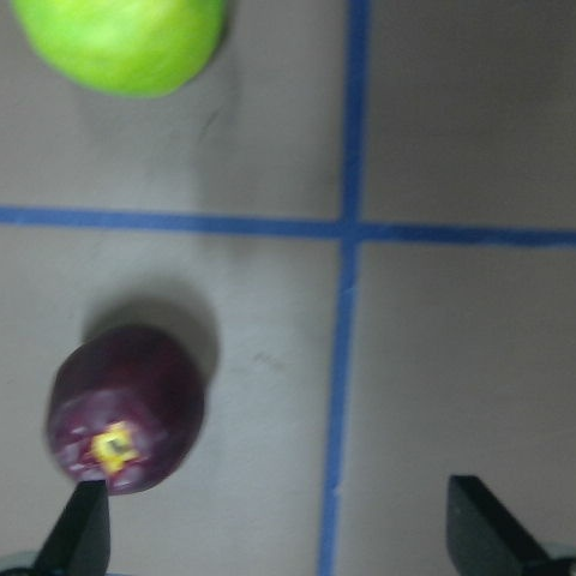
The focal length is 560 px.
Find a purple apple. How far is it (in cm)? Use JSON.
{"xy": [125, 417], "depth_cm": 24.9}
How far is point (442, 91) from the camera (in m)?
0.254
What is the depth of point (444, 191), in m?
0.267
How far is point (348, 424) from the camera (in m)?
0.308
